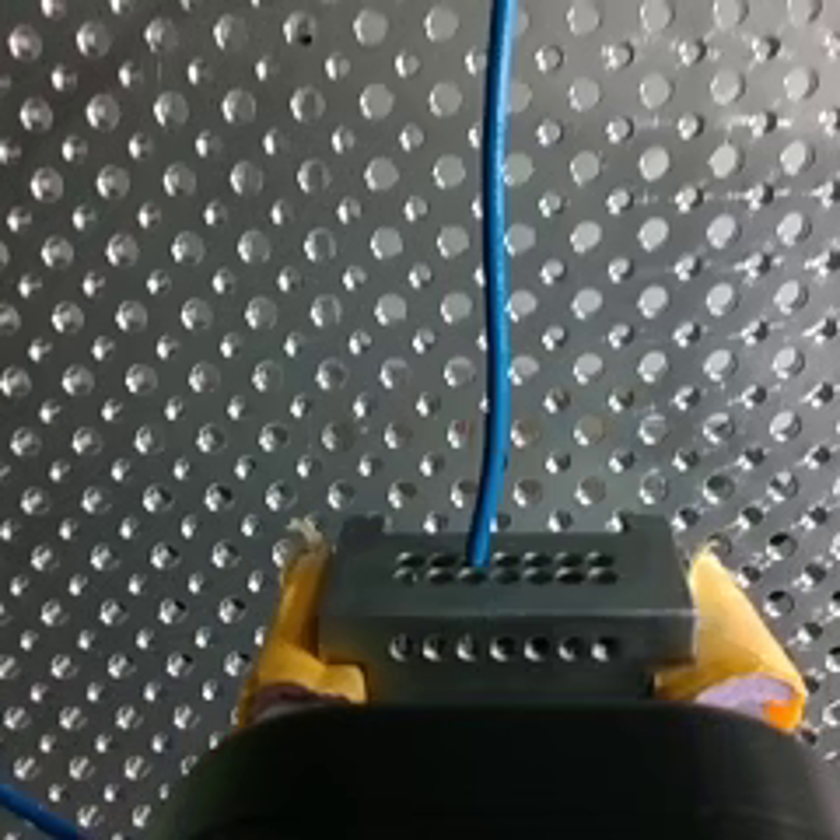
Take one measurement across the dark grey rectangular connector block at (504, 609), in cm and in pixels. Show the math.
Physical size ≈ 4.2 cm
Edges: (319, 612), (690, 607)
Size in pixels = √((690 − 319)² + (612 − 607)²) = 371 px
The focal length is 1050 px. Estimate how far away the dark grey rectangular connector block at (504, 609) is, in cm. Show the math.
Distance = focal length × physical size / size in pixels = 1050 × 4.2 / 371 = 11.9 cm
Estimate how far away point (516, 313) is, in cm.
32.0
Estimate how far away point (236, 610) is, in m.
0.356
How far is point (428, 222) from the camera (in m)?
0.313
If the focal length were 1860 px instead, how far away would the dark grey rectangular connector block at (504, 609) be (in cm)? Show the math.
Distance = focal length × physical size / size in pixels = 1860 × 4.2 / 371 = 21.1 cm
